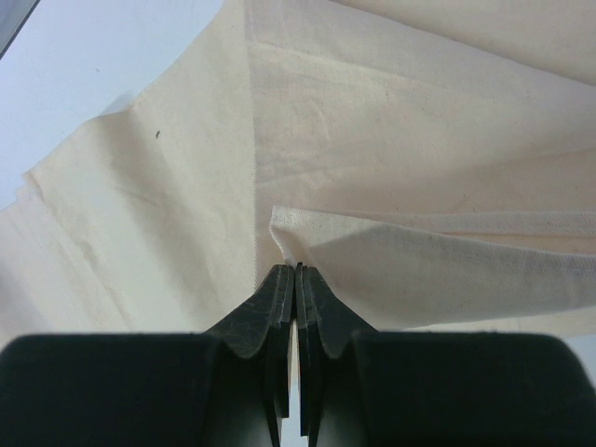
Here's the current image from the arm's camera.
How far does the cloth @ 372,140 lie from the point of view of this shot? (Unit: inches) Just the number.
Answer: 9.8
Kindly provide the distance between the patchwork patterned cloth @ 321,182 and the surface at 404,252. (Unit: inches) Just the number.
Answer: Can't see any patchwork patterned cloth.
